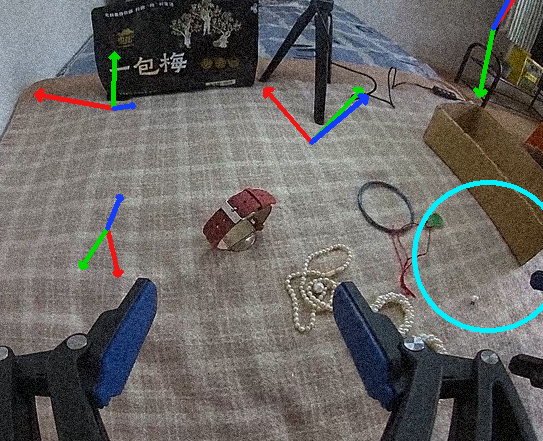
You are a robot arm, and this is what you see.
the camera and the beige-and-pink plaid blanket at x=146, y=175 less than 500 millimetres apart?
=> yes
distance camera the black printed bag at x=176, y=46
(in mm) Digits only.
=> 331
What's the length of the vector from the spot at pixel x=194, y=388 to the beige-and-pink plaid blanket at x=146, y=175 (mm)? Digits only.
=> 210
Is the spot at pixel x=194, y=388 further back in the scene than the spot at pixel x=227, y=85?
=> no
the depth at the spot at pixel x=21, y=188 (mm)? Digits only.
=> 237
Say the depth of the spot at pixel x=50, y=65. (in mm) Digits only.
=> 414
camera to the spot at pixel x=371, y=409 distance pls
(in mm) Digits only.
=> 178
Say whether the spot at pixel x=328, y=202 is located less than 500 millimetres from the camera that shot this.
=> yes
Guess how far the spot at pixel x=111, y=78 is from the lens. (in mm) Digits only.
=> 326
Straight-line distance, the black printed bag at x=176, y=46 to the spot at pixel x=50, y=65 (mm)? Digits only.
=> 356
